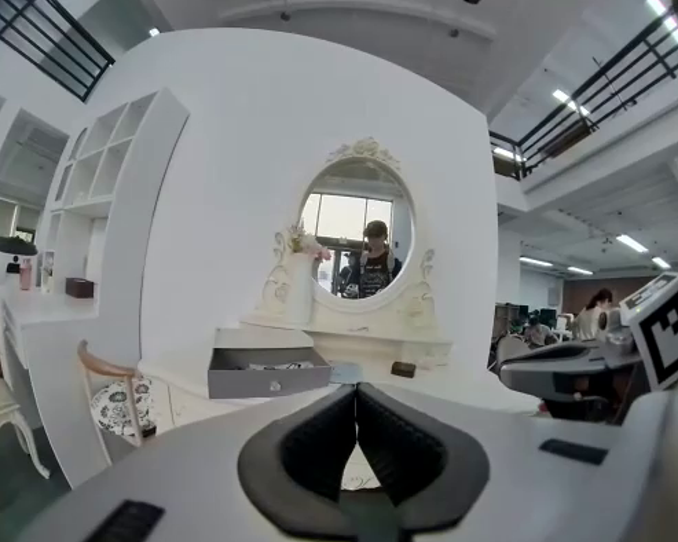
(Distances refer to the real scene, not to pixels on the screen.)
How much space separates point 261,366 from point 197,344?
11.87 inches

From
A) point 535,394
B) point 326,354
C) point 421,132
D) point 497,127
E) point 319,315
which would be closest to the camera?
point 535,394

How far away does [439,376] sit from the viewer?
0.52 meters

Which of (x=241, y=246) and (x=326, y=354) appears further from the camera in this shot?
(x=241, y=246)

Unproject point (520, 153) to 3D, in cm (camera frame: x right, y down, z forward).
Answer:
(318.7, -221.7, 270.7)

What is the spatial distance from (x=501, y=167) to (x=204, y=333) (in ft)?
14.76

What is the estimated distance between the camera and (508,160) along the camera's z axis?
282.4 cm

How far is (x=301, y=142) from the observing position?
84.0 centimetres

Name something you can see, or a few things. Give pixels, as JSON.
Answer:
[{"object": "box", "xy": [268, 369]}]

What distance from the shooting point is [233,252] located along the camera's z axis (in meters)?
0.82

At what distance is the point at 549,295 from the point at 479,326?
16.683 ft

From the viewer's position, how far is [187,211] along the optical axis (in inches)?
34.36

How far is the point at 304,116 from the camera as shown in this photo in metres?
0.86

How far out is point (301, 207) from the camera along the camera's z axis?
0.81 metres

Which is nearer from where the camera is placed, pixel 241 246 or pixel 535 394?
pixel 535 394

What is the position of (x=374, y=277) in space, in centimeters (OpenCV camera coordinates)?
(13.9, 2.3, 79.9)

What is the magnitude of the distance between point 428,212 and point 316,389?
74.8cm

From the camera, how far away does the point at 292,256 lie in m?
0.71
